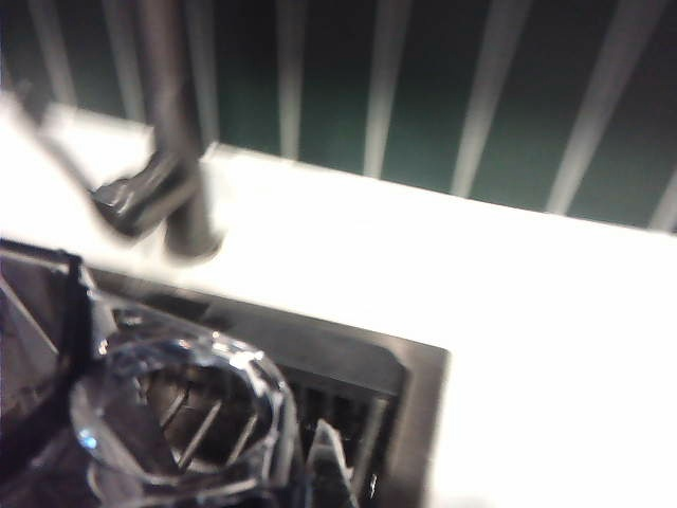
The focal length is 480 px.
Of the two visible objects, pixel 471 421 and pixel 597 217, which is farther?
pixel 597 217

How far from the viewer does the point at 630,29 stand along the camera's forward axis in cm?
30.0

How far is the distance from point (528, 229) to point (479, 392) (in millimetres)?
149

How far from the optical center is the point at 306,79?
15.20 inches

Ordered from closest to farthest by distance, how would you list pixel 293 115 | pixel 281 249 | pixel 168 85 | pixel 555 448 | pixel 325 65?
pixel 555 448 < pixel 168 85 < pixel 325 65 < pixel 293 115 < pixel 281 249

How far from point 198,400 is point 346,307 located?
135 mm

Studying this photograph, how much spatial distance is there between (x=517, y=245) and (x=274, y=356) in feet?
0.732

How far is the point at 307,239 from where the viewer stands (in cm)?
45.6

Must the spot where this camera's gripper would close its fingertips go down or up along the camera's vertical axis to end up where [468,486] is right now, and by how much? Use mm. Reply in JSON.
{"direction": "down", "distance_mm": 92}

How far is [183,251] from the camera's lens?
1.328 feet

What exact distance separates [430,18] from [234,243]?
251 millimetres

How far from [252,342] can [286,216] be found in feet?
0.513

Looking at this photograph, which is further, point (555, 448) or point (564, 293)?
point (564, 293)

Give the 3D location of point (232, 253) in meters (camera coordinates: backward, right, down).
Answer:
(-0.436, -0.102, 0.001)

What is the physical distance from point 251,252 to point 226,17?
0.193 meters

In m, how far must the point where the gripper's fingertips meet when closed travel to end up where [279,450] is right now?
0.010

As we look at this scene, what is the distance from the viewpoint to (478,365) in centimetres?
33.7

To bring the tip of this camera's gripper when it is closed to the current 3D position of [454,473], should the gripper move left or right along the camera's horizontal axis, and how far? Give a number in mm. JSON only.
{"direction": "right", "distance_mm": 71}

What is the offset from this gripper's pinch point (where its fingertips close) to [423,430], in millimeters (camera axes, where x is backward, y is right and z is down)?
(-193, 56, 69)

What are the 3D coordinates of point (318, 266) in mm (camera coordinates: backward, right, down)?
(-425, -23, 12)

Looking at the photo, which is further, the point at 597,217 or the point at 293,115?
the point at 293,115

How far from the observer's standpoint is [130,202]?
0.329 meters

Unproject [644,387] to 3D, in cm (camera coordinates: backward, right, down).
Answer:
(-32.5, 20.2, 9.1)

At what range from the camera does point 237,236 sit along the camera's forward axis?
45.8 centimetres

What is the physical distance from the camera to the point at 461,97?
356mm

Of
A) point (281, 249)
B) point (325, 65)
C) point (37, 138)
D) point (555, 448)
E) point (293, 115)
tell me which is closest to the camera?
point (555, 448)

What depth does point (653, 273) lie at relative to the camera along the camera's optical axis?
0.387m
